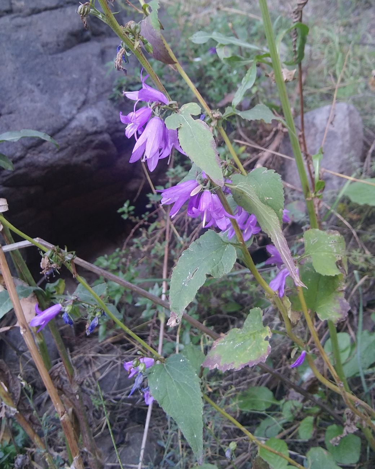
(1) Work out which of the spot at pixel 2,391 and the bell-shaped flower near 150,143 is closer to the camera. Answer in a sentence.
Solution: The bell-shaped flower near 150,143 is closer.
(2) Which is the far one, the spot at pixel 309,285 or the purple bellflower near 146,93? Tell me briefly.
Solution: Probably the spot at pixel 309,285.
(3) What distance is the serrated green leaf near 263,219 from the camera at? Tell me briefly.
Solution: About 0.290 metres.
